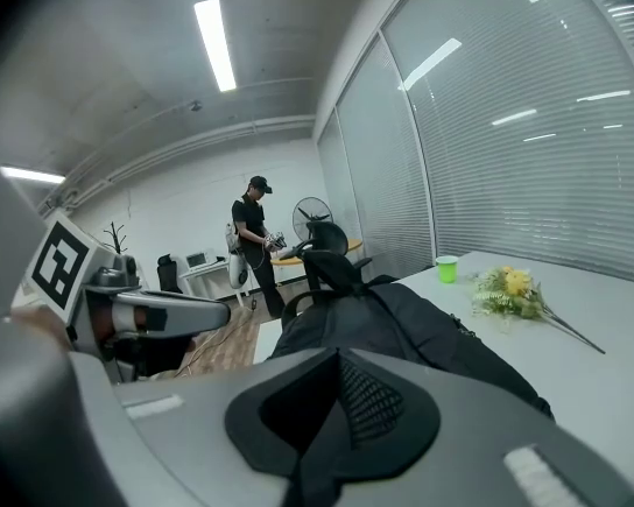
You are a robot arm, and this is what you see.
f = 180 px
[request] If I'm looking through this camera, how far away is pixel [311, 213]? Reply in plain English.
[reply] That's 286 cm.
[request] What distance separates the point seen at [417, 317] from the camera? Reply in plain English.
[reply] It's roughly 27 cm from the lens.
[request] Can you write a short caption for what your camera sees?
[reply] A person in a black cap stands in an office beyond a white table holding a dark bag, a green cup and a bunch of flowers.
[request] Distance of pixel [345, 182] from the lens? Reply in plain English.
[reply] It's about 211 cm away.
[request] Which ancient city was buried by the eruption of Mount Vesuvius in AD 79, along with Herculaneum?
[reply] Pompeii
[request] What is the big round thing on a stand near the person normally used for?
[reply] It is a fan, normally used to move air and keep people cool.
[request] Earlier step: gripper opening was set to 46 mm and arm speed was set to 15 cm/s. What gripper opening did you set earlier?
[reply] I set the gripper opening to 46 mm.
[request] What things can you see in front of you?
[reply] I can see a white table with a green cup, a bunch of flowers and a dark bag, plus a person, a standing fan, chairs and a coat rack.
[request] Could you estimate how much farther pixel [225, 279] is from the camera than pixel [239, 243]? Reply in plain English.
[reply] Around 114 cm deeper.
